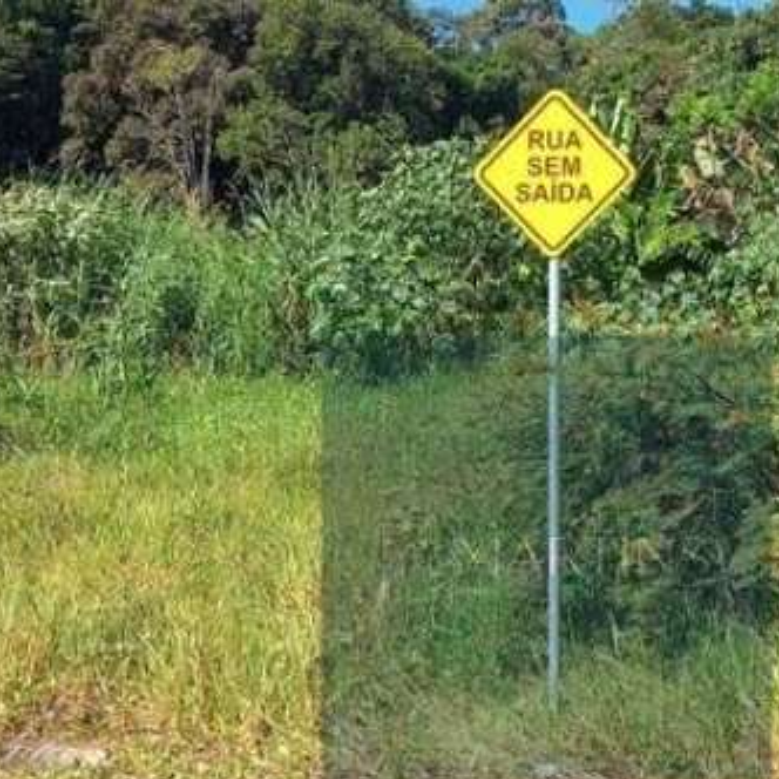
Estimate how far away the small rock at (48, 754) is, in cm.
527.0
